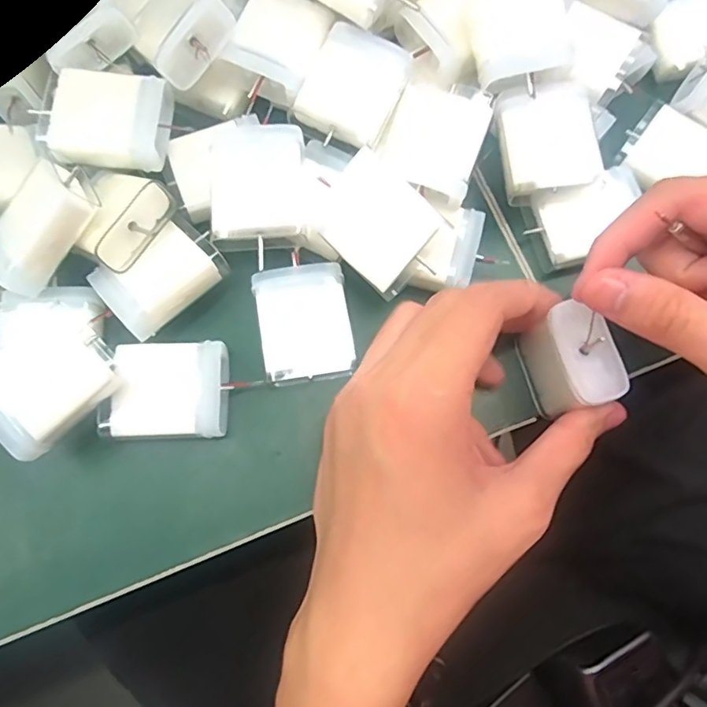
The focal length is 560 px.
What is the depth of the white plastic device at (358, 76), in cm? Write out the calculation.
Edge pixels: (373, 34), (324, 133)
Actual size: about 5.2 cm
Apparent size = sqrt((373 - 324)^2 + (133 - 34)^2) = 110 px
Depth = focal length * actual size / apparent size = 560 * 5.2 / 110 = 26.5 cm
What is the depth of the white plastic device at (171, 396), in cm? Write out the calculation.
Edge pixels: (99, 407), (228, 406)
Actual size: about 5.6 cm
Apparent size = sqrt((228 - 99)^2 + (407 - 406)^2) = 129 px
Depth = focal length * actual size / apparent size = 560 * 5.6 / 129 = 24.3 cm
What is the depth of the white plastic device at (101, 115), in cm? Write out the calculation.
Edge pixels: (49, 119), (172, 119)
Actual size: about 5.6 cm
Apparent size = 172 - 49 = 123 px
Depth = focal length * actual size / apparent size = 560 * 5.6 / 123 = 25.5 cm
